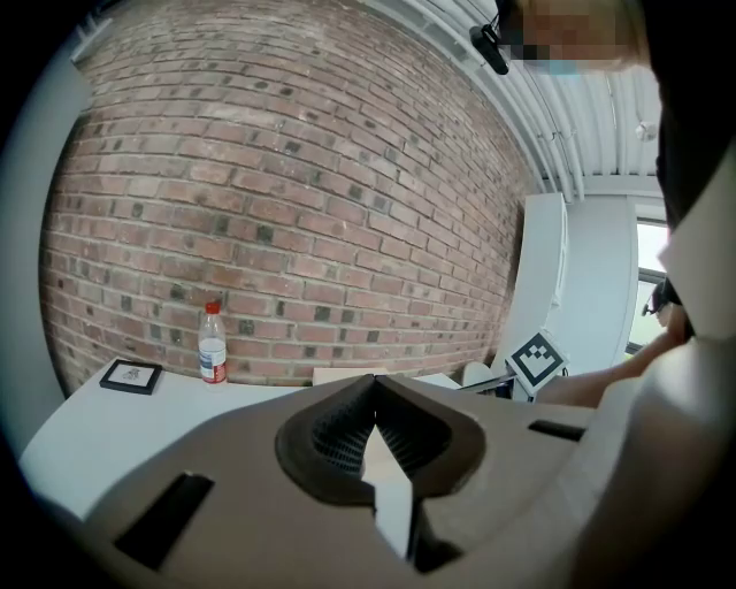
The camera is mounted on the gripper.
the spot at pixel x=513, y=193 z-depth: 35 inches
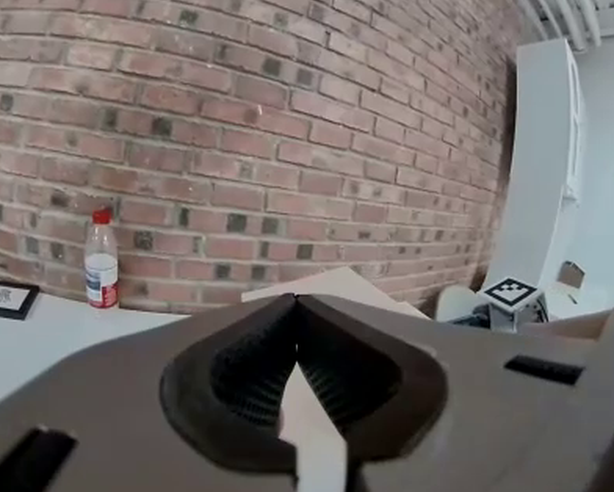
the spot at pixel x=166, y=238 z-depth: 18 inches
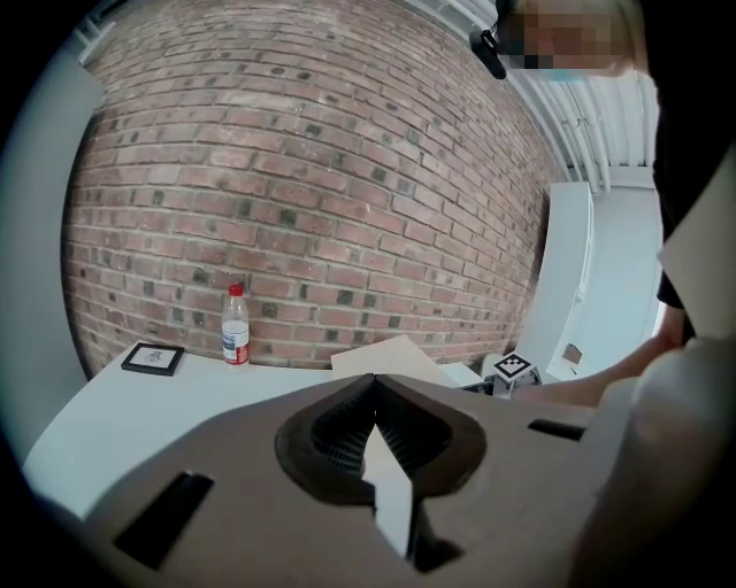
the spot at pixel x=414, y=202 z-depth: 19 inches
